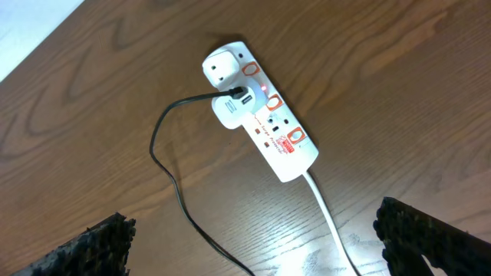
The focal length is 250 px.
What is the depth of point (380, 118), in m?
0.34
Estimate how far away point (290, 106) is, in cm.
35.7
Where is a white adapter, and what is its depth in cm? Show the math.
Location: (259, 111)
Edge pixels: (212, 53), (298, 176)
Size in the image = sqrt((298 - 212)**2 + (176 - 53)**2) = 150 px
Actual size ~ 20.6 cm
Depth = focal length * actual size / size in the image = 250 * 20.6 / 150 = 34.3 cm
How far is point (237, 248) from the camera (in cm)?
39.7
